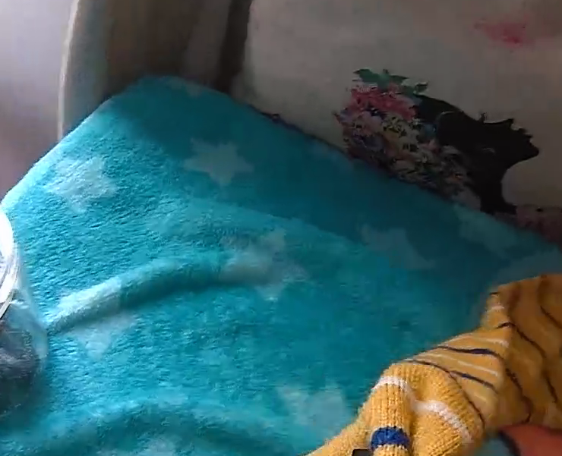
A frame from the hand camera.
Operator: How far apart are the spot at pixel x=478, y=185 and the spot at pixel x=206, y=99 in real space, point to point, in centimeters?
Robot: Best guess: 26.0 cm.
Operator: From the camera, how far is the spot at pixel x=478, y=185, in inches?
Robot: Around 14.3 in.
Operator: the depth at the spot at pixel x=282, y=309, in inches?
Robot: It's about 11.5 in away.
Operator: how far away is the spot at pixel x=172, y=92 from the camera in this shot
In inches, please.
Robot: 17.0 in, roughly.
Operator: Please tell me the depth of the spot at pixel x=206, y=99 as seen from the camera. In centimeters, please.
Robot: 43.5 cm or so.
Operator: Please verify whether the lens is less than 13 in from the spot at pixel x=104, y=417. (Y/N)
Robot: Y
